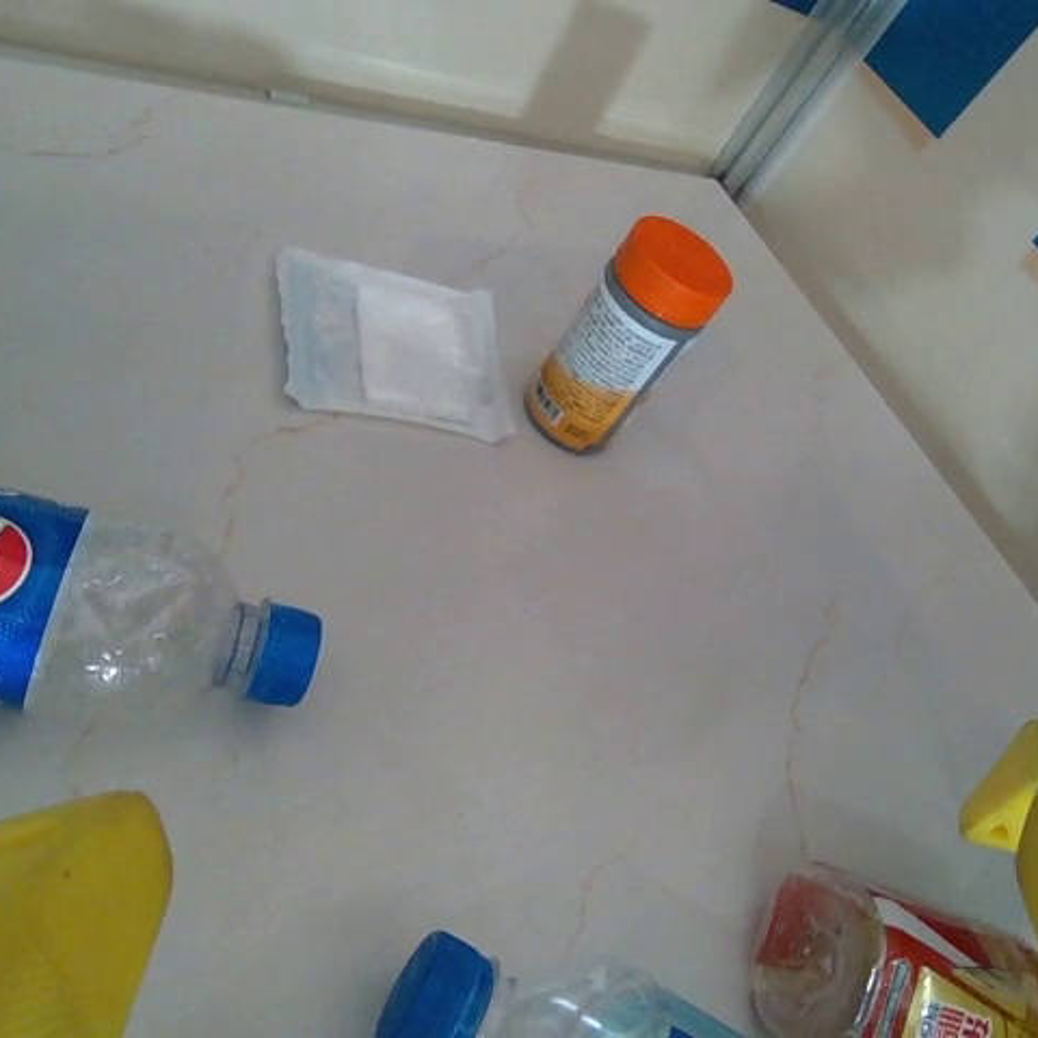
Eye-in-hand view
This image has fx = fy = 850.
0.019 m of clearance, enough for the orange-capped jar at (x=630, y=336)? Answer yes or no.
no
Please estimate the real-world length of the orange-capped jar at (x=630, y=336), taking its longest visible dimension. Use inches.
roughly 4.6 in
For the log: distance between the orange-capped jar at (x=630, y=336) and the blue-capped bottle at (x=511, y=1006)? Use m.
roughly 0.256 m
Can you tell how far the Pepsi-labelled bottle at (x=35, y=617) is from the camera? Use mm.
roughly 209 mm
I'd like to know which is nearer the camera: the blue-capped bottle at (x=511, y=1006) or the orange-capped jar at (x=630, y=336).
the blue-capped bottle
